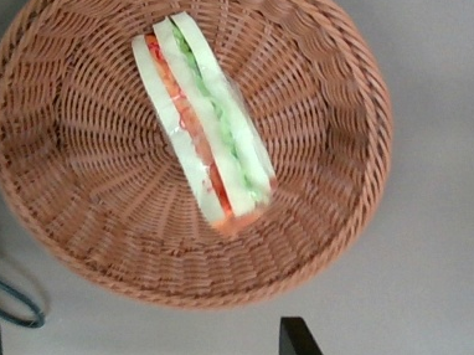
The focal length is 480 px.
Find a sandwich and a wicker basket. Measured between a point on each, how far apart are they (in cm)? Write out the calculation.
Sandwich: at (221, 152), depth ≈ 28.3 cm
Wicker basket: at (86, 166), depth ≈ 40.5 cm
Offset in the image plane ≈ 11.0 cm
Depth offset = 40.5 - 28.3 = 12.2 cm
Straight-line distance = sqrt(offset in the image plane^2 + depth offset^2) = sqrt(11.0^2 + 12.2^2) = 16.4 cm
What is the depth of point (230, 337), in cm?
51.1
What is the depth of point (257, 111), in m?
0.36
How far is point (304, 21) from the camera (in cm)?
30.6
